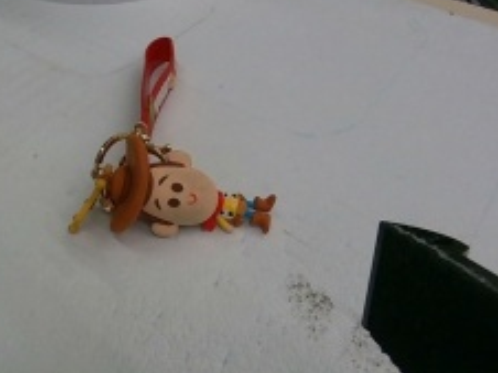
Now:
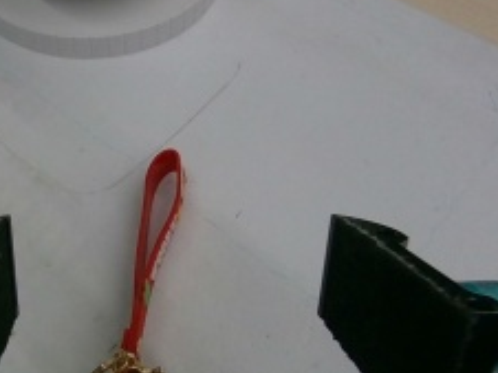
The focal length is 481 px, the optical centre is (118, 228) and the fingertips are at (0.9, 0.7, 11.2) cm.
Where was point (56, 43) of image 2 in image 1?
out of view
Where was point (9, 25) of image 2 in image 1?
out of view
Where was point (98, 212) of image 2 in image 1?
[104, 86]
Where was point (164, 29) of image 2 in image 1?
out of view
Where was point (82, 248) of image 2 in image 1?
[93, 104]
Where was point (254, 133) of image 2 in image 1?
[229, 43]
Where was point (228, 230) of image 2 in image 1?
[213, 95]
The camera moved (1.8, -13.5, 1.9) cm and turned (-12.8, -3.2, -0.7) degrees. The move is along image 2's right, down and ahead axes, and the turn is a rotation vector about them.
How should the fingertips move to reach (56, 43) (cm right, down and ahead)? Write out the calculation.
In image 1: out of view, so can't triangulate
Estimated depth ≈ 27.9 cm
Right of the camera = (x - centre x) · depth / focal length = (56 - 118) · 27.9 / 481 = -3.6 cm
Down from the camera = (y - centre y) · depth / focal length = (43 - 228) · 27.9 / 481 = -10.7 cm
From the fingertips = (right, down, depth) - fingertips = (-3.6, -10.7, 27.9) - (0.9, 0.7, 11.2) = (-4.5, -11.4, 16.7) cm
Would the fingertips close on that exact spot? no
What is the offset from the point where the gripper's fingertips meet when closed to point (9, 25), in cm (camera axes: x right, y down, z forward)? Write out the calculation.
In image 1: out of view, so can't triangulate
Estimated depth ≈ 28.4 cm
Right of the camera = (x - centre x) · depth / focal length = (9 - 118) · 28.4 / 481 = -6.4 cm
Down from the camera = (y - centre y) · depth / focal length = (25 - 228) · 28.4 / 481 = -12.0 cm
From the fingertips = (right, down, depth) - fingertips = (-6.4, -12.0, 28.4) - (0.9, 0.7, 11.2) = (-7.3, -12.7, 17.2) cm
Would the fingertips close on that exact spot? no
